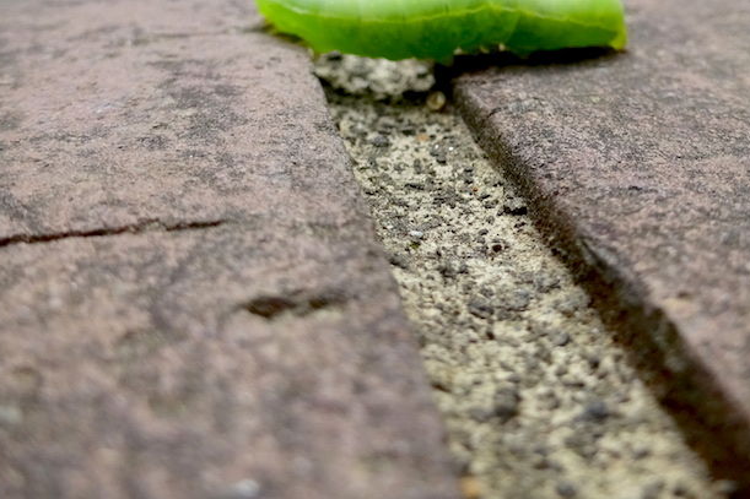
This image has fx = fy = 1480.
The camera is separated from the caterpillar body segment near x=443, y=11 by 21.0 centimetres.
